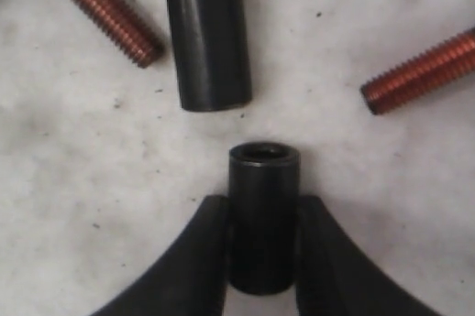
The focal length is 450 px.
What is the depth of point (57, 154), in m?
0.13
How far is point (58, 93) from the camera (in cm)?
12.4
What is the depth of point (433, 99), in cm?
11.1
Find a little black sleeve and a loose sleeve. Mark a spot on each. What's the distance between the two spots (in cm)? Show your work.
Little black sleeve: pixel (262, 180), depth ~ 10.4 cm
Loose sleeve: pixel (207, 33), depth ~ 10.0 cm
Difference across the image ~ 3.6 cm
Depth difference = 10.4 - 10.0 = 0.4 cm
Distance = sqrt(difference across the image**2 + depth difference**2) = sqrt(3.6**2 + 0.4**2) = 3.6 cm
